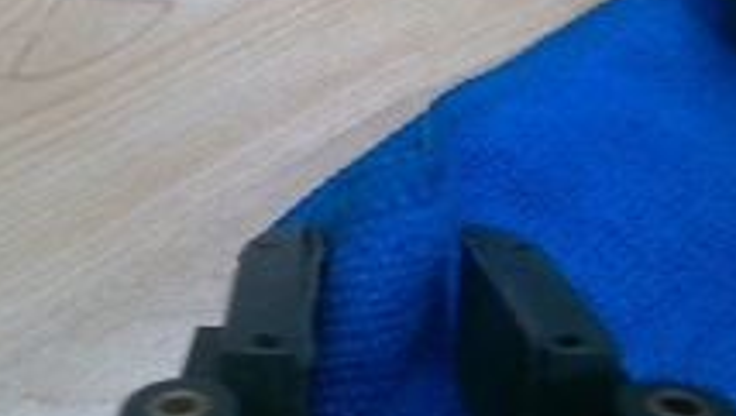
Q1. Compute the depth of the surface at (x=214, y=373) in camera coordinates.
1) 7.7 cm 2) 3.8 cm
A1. 1

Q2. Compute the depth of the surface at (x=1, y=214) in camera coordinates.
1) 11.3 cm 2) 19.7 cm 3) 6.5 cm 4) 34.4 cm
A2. 1

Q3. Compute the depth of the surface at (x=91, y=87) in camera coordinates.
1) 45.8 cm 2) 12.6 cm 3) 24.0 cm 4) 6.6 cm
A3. 2

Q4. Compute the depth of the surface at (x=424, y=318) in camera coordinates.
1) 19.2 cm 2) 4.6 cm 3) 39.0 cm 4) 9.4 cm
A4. 4

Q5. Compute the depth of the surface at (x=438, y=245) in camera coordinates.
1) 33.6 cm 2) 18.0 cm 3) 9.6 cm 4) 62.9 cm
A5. 3

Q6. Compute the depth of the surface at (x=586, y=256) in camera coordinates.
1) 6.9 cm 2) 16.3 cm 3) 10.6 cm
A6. 3

